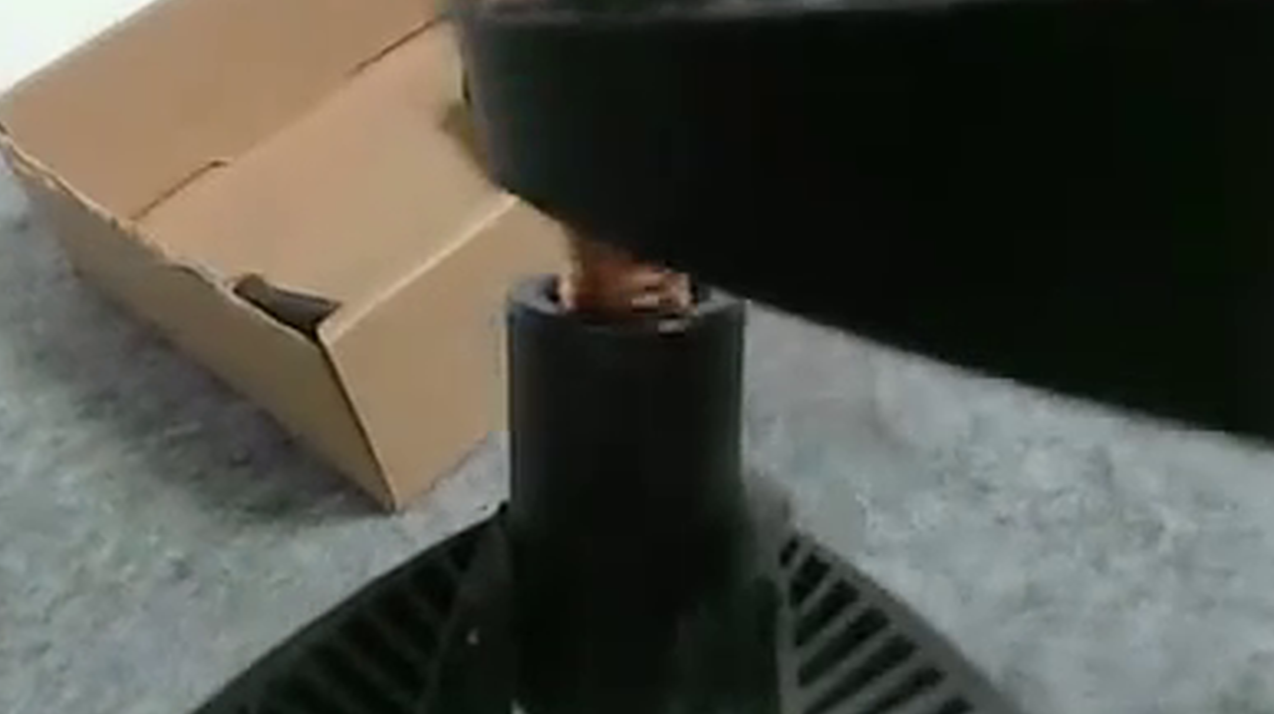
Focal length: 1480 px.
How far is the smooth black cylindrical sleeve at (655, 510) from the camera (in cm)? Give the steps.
Physical span ≈ 1.9 cm
Endpoints: (508, 514), (745, 508)
Span in the image = √((745 − 508)² + (514 − 508)²) = 237 px
Depth = focal length × physical span ÷ span in the image = 1480 × 1.9 ÷ 237 = 11.9 cm
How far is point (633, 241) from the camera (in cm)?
9.1
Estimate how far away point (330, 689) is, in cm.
10.8
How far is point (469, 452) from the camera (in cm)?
31.6
